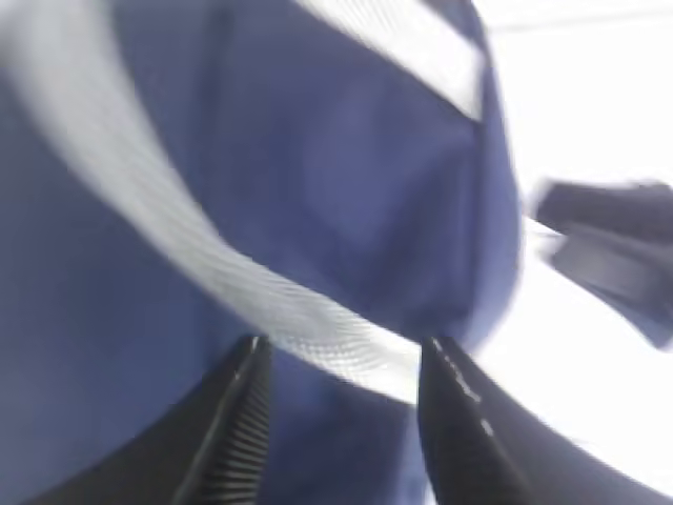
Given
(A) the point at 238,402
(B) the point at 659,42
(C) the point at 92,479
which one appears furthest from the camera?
(B) the point at 659,42

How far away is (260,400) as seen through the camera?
10.5 cm

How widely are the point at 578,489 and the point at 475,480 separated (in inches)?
0.79

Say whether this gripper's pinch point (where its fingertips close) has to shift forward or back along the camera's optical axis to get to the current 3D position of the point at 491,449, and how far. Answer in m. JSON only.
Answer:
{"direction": "back", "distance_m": 0.046}

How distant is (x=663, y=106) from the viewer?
2.941 ft

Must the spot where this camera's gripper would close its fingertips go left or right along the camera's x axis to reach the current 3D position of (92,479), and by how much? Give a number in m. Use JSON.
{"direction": "left", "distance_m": 0.033}

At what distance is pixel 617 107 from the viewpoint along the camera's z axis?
914 millimetres

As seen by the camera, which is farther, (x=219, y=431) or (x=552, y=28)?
(x=552, y=28)

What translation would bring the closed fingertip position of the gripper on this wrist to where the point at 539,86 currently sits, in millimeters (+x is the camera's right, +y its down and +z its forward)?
(373, -307, 844)

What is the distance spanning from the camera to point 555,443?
0.07m

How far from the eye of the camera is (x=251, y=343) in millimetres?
110

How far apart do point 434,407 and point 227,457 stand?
0.142 ft

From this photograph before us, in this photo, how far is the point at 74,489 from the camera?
62 mm

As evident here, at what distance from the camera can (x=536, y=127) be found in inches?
37.68

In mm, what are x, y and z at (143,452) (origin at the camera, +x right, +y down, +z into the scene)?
(-27, 30, 72)

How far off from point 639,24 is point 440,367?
1.06 meters

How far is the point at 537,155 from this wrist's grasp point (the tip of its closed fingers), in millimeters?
924

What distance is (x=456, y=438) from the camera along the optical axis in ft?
0.30

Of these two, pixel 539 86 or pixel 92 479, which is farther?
pixel 539 86

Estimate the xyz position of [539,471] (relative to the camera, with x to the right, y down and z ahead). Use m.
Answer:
(0.026, 0.031, 0.068)

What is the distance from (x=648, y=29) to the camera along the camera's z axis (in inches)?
36.57

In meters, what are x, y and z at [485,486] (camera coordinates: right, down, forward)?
(0.021, 0.036, 0.075)

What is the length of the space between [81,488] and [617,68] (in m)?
1.06

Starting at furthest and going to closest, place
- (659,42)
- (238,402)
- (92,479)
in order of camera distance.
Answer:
(659,42)
(238,402)
(92,479)

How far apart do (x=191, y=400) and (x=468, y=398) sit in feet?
0.15
